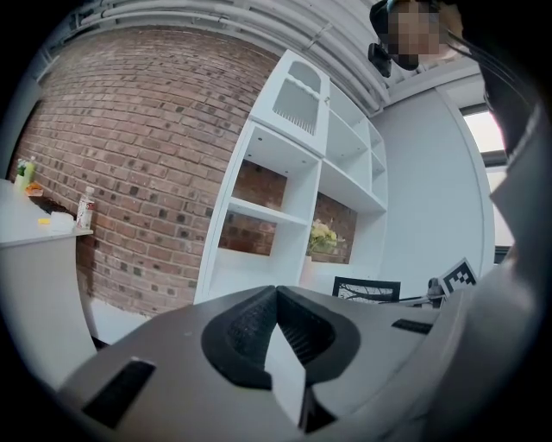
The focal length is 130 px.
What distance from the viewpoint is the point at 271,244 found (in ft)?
2.278

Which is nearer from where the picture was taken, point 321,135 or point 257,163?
point 321,135

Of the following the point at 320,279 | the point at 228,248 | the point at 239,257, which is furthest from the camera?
the point at 320,279

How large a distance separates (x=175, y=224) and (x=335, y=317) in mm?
641

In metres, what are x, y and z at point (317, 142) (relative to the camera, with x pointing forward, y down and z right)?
(0.418, -0.280, 0.155)

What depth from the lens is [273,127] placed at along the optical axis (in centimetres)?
34.8

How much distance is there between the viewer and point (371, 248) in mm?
775

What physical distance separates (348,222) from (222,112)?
1.189 meters

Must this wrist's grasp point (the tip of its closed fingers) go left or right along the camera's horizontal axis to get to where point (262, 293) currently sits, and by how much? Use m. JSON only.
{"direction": "left", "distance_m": 0.017}

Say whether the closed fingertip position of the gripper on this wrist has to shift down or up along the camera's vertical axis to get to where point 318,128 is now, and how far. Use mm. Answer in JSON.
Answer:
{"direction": "up", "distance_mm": 403}

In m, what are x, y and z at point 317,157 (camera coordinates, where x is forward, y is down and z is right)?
(0.435, -0.225, 0.156)

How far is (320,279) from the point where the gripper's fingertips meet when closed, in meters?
0.652

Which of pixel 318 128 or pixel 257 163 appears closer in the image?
pixel 318 128

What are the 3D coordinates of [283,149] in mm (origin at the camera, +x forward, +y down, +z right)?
(422, -243, 29)

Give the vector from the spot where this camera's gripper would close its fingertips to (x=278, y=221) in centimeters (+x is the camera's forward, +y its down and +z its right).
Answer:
(39.8, -4.5, 0.4)

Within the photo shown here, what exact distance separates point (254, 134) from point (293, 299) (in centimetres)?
43.9

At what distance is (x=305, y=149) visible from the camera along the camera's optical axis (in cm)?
41.1

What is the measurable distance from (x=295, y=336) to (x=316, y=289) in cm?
47.6

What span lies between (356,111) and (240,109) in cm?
78.4

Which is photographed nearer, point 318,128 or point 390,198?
point 318,128

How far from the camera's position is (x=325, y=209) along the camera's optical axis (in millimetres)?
883

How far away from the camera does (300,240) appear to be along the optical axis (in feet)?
1.394

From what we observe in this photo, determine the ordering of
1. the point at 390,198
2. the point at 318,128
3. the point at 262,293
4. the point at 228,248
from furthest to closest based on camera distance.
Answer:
the point at 390,198
the point at 228,248
the point at 318,128
the point at 262,293

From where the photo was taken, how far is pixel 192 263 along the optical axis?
521 mm

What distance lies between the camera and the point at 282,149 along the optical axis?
0.423m

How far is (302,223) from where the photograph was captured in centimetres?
40.2

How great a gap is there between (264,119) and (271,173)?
363 mm
